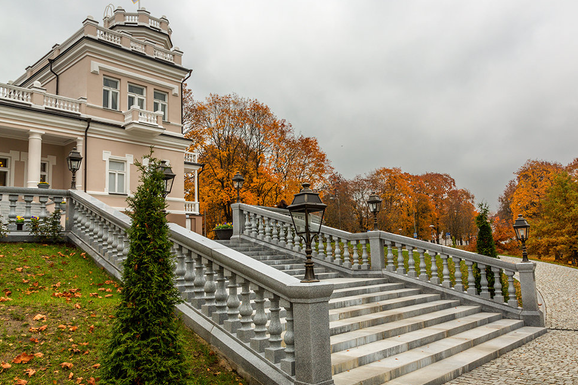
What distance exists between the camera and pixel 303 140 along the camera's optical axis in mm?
34259

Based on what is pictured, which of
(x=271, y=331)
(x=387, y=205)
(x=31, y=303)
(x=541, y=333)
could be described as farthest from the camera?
(x=387, y=205)

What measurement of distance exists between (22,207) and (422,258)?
990 cm

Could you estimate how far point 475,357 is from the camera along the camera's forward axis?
249 inches

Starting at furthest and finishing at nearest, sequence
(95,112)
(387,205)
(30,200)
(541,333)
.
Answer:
(387,205) > (95,112) > (30,200) > (541,333)

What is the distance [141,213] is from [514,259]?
22196 millimetres

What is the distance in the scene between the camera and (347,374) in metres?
5.18

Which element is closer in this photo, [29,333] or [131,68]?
[29,333]

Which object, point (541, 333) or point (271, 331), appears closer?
point (271, 331)

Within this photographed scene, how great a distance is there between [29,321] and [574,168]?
5289cm

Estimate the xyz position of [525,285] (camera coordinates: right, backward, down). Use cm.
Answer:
(562, -914, 221)

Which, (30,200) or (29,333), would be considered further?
(30,200)

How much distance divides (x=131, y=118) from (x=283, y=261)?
49.2 feet

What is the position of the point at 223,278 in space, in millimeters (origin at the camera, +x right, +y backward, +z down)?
(-884, -5453, 1163)

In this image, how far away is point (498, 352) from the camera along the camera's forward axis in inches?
269

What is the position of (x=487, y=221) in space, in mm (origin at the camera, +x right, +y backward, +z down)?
(6839, -13368, 987)

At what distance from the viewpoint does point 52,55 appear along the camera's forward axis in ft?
78.9

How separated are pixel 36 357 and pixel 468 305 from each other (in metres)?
8.60

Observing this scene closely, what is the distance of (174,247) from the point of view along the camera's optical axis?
21.0ft

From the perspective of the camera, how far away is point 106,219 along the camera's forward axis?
8.55m

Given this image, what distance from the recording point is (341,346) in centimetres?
585

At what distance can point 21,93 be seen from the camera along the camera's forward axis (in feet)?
64.3

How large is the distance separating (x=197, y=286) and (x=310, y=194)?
2173 millimetres
